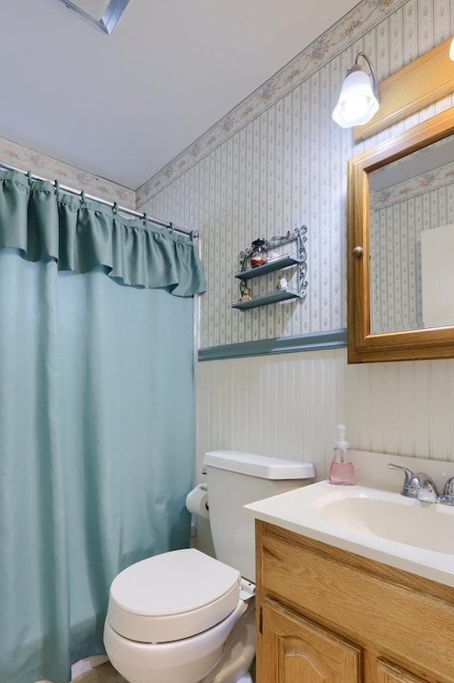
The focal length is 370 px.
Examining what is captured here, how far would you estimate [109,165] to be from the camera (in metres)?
2.22

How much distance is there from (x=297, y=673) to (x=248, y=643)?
662 mm

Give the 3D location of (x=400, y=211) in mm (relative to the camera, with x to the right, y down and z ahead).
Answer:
(512, -378, 1138)

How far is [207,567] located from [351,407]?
0.73 m

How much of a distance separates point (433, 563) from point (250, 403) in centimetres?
100

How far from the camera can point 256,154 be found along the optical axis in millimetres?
1680

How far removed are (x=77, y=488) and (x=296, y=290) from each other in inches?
46.1

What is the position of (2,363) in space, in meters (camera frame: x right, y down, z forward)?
(-0.78, 0.08, 1.28)

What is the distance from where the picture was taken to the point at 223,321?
5.83 ft

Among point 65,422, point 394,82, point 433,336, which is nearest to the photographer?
point 433,336

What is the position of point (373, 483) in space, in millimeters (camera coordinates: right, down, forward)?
(448, 438, 1107)

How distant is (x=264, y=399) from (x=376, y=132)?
100 cm

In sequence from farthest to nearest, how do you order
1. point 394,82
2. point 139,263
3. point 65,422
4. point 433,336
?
point 139,263 > point 65,422 > point 394,82 > point 433,336

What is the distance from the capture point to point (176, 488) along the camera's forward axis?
1740 mm

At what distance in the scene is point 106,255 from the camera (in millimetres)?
1556

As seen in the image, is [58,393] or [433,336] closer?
[433,336]

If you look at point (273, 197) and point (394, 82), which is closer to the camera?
point (394, 82)

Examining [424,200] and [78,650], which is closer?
[424,200]

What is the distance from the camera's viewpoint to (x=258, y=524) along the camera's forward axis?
0.90 m

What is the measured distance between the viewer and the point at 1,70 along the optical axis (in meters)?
1.60

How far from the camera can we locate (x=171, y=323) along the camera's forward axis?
184 centimetres

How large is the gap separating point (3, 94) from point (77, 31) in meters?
0.52

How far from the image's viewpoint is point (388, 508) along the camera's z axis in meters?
0.97
